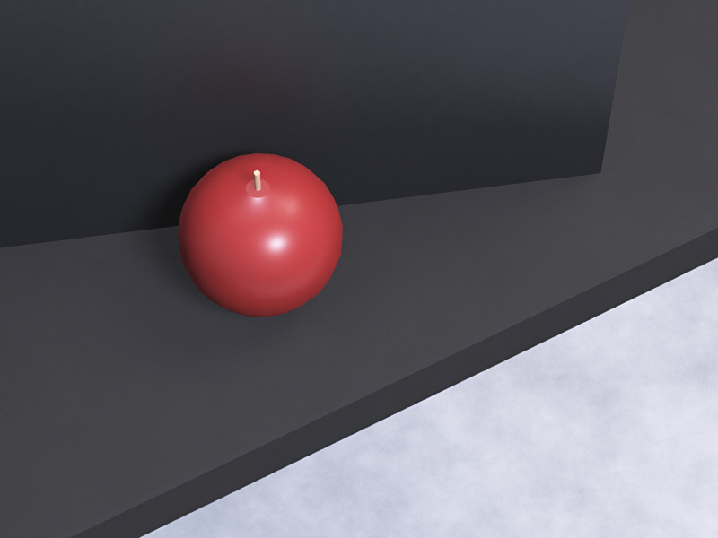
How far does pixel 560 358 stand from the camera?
5.580 feet

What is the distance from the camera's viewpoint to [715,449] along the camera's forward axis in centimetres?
164.9

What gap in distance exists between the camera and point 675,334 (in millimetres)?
1715

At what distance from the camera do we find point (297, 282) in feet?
2.719

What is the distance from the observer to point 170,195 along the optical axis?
34.49 inches

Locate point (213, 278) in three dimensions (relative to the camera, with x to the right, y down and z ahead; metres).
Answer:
(-0.060, 0.004, 0.829)

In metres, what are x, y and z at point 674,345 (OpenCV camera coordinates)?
(0.267, 0.065, 1.709)

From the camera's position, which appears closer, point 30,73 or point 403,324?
point 30,73

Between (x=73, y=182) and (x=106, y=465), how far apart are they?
124 millimetres

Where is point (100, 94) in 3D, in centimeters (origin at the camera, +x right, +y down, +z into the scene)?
(-10.5, -7.1, 81.6)

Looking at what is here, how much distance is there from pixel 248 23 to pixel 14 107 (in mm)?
102

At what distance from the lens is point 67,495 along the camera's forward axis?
2.671 feet

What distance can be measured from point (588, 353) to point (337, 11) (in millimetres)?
943

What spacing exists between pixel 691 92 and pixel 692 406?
30.19 inches

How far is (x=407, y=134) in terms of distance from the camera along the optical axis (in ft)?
2.851

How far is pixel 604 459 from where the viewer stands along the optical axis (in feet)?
5.391

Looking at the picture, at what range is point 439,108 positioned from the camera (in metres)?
0.858

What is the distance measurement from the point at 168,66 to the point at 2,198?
0.341 feet

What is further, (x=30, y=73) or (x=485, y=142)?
(x=485, y=142)

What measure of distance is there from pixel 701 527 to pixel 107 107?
0.911 meters
